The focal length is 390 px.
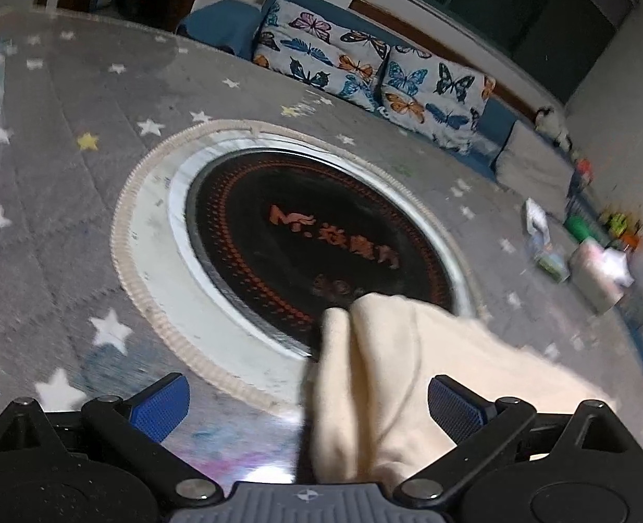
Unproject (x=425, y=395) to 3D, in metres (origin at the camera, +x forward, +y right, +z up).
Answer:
(0.189, 0.055, -0.069)

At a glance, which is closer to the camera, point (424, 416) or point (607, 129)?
point (424, 416)

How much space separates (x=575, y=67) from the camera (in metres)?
2.455

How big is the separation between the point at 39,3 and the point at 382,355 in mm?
2645

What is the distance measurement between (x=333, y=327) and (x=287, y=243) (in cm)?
8.2

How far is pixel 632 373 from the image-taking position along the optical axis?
1.453 feet

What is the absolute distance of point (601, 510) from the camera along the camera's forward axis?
0.040 meters

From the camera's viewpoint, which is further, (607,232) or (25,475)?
(607,232)

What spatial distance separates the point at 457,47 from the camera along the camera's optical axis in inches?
88.94

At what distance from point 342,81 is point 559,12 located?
2.211 m

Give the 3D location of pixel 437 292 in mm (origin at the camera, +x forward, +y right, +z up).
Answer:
(322, 99, -26)

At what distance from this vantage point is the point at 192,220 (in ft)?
0.812

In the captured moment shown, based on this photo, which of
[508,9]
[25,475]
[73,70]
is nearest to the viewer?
[25,475]

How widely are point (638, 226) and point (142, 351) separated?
267.1cm

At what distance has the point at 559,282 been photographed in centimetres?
48.6

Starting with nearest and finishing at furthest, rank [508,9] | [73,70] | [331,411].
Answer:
[331,411]
[73,70]
[508,9]

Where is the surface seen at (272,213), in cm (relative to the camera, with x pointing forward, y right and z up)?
(29.2, -3.7, 3.6)

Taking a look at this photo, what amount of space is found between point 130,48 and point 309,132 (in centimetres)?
26.3

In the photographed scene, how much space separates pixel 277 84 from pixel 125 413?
1.609 feet

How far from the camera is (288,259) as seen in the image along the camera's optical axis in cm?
26.5

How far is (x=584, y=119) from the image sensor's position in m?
2.469

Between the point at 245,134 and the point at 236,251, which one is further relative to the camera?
the point at 245,134

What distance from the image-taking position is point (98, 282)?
0.587 feet
